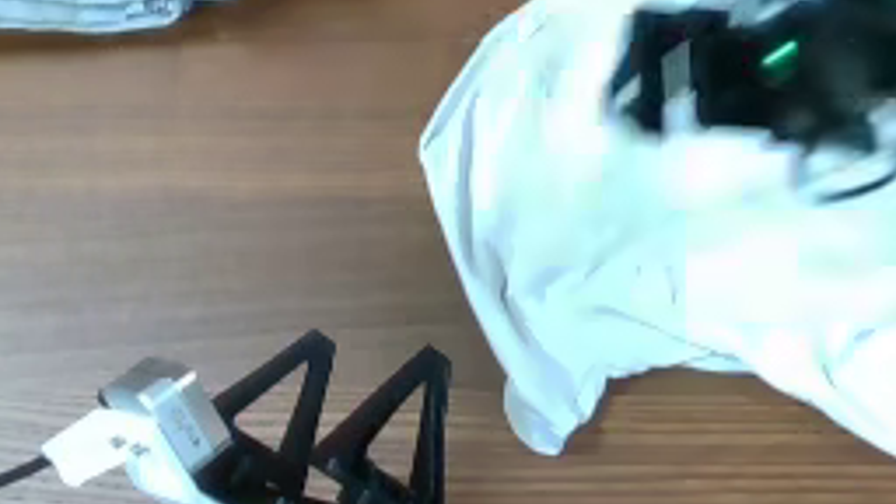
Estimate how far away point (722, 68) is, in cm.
76.8
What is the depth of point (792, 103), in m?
0.744
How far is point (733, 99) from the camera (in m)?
0.769
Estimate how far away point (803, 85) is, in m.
0.728
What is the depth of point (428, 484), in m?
0.689
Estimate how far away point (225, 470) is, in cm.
69.4
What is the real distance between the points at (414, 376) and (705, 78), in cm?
20.0
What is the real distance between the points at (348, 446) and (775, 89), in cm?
25.5
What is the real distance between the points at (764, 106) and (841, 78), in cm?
13.2
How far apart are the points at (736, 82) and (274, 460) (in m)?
0.285
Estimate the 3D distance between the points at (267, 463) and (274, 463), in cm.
0.4
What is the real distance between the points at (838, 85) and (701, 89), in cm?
13.3
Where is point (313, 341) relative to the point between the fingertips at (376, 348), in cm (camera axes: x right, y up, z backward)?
-3.6, 0.2, -3.0
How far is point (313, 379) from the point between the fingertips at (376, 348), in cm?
5.1
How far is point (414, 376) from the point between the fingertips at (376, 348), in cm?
5.4
